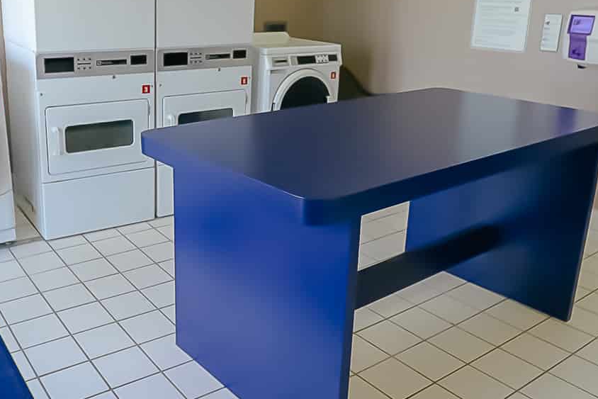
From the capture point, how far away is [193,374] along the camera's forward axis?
235 centimetres

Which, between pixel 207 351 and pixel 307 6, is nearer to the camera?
pixel 207 351

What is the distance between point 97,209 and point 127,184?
0.78ft

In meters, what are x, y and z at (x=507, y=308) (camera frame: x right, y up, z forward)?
(0.98, -0.51, 3.09)

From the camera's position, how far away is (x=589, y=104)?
3.90m

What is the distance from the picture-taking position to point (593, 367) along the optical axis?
268cm

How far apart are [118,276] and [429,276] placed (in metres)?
1.53

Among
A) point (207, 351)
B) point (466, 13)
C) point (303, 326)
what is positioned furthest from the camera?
point (466, 13)

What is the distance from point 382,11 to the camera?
485 centimetres

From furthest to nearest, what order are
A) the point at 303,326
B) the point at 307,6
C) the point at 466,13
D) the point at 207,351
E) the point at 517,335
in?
the point at 307,6, the point at 466,13, the point at 517,335, the point at 207,351, the point at 303,326

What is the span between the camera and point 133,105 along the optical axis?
3.43m

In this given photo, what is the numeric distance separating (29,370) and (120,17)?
1974 mm

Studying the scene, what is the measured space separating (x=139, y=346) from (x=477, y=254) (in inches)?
62.9

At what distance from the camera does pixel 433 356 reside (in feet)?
8.65

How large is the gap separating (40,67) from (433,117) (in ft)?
6.74

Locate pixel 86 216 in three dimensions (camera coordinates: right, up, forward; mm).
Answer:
(-1297, -102, 3451)

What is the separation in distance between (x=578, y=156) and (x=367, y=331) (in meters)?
1.19

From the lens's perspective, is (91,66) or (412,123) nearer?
(412,123)

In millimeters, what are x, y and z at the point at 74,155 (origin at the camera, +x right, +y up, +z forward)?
(-1318, 256, 3289)

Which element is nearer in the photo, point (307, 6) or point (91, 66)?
point (91, 66)

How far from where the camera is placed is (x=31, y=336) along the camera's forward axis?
246cm

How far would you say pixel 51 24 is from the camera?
9.83 ft

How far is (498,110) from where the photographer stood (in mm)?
2775
